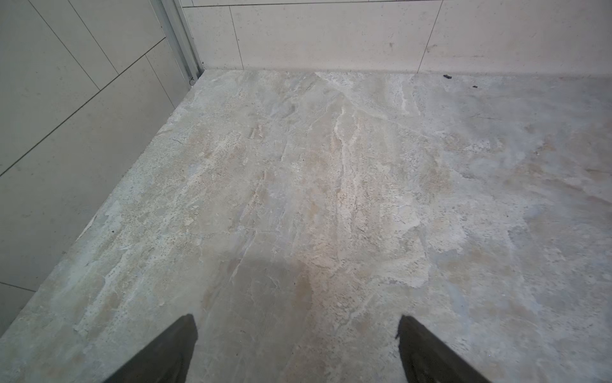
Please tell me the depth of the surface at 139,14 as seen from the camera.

29 centimetres.

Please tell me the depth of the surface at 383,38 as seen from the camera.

31 centimetres.

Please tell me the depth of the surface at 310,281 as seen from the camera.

16 centimetres.

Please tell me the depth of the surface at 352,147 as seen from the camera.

24 centimetres.

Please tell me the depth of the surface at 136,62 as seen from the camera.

29 centimetres.

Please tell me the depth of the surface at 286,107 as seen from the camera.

29 centimetres.

